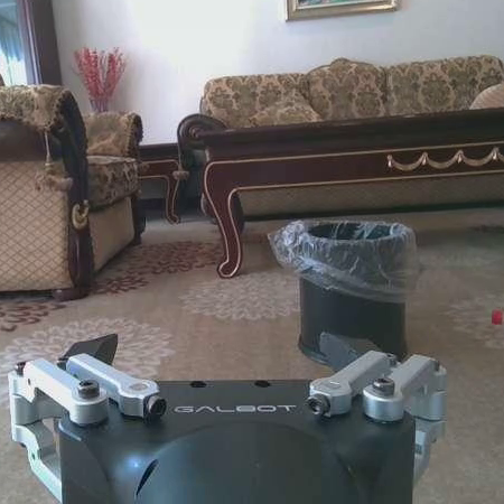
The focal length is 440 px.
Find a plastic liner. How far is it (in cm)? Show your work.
Pixel: (366, 260)
Edges: (275, 254), (417, 264)
Size in pixels = sqrt((417 - 275)^2 + (264 - 254)^2) = 142 px
Actual size: about 27.5 cm
Depth = focal length * actual size / size in pixels = 440 * 27.5 / 142 = 85.2 cm
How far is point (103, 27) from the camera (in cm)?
341.9
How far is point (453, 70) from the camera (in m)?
2.968
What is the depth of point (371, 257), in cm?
82.8
